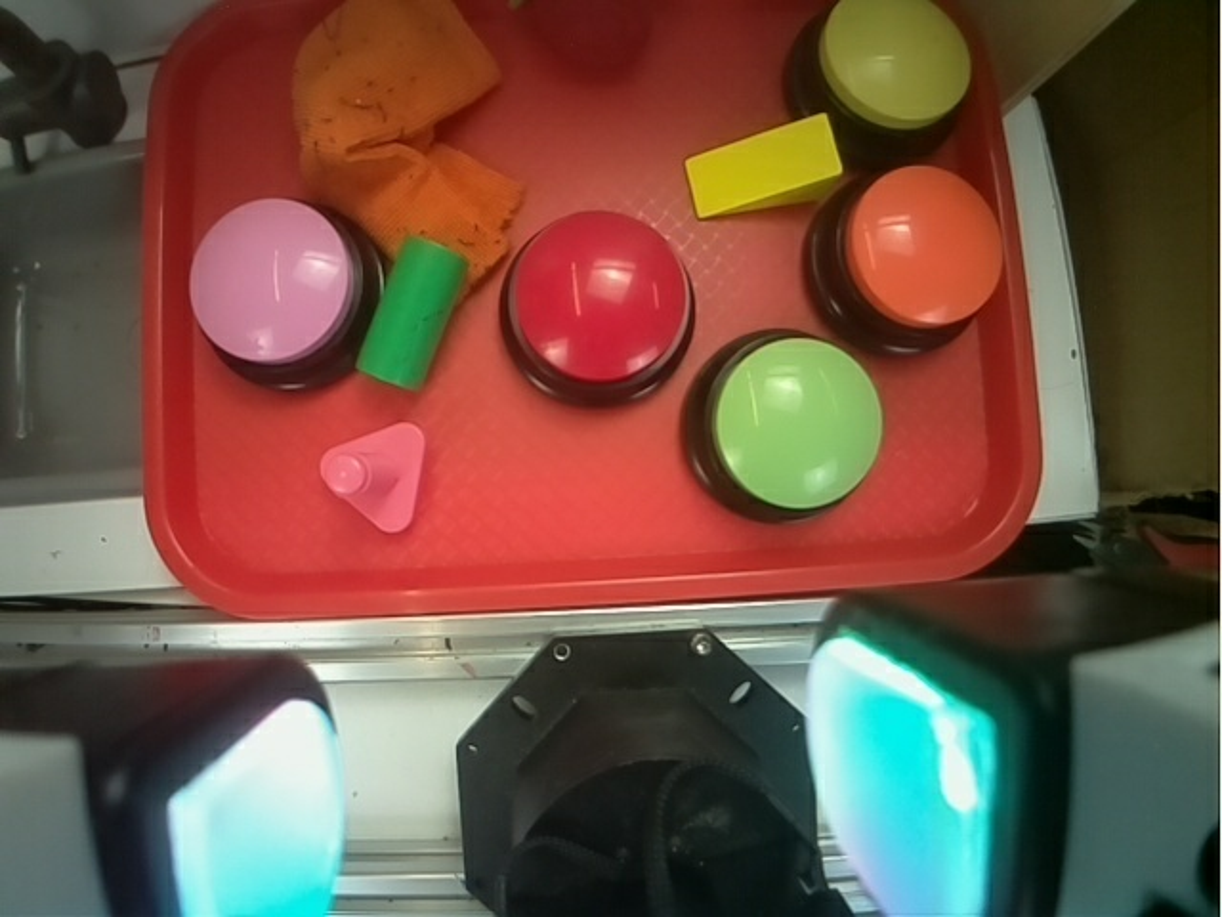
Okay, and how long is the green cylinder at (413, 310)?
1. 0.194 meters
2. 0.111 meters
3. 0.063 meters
3. 0.063 meters
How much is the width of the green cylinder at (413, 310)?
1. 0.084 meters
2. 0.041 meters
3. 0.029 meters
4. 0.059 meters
3. 0.029 meters
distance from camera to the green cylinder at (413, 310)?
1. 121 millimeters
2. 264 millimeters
2. 264 millimeters
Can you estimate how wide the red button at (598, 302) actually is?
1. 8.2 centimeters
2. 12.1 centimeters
1. 8.2 centimeters
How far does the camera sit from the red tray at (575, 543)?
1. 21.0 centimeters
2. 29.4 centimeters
2. 29.4 centimeters
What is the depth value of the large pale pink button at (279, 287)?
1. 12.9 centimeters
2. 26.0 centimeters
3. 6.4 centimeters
2. 26.0 centimeters
